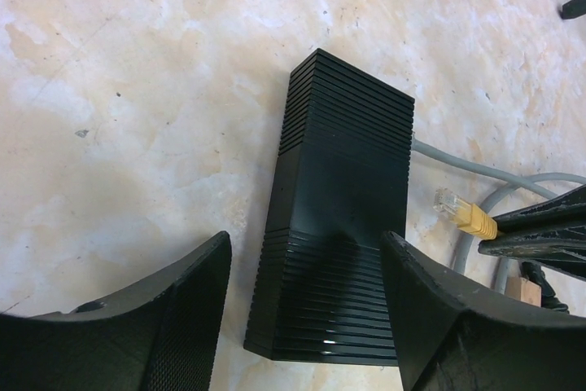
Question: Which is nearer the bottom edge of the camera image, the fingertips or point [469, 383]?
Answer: point [469, 383]

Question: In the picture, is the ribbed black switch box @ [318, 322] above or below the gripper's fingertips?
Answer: below

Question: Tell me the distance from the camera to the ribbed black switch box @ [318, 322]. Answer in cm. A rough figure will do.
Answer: ~14 cm

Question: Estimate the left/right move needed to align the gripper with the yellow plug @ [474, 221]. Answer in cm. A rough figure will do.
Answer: 9 cm to the right

